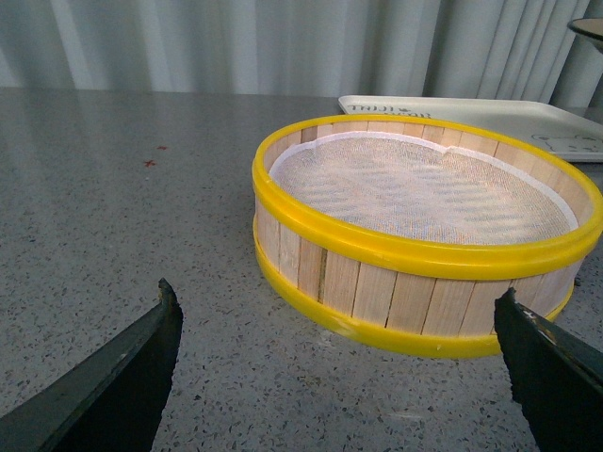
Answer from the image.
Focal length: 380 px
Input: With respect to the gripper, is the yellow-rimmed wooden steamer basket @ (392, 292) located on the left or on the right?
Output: Right.
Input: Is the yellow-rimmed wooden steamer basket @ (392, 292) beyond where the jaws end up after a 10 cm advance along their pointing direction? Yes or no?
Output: No.
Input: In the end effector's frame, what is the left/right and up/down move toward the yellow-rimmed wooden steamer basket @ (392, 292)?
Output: 3.5 cm right / 4.6 cm down.
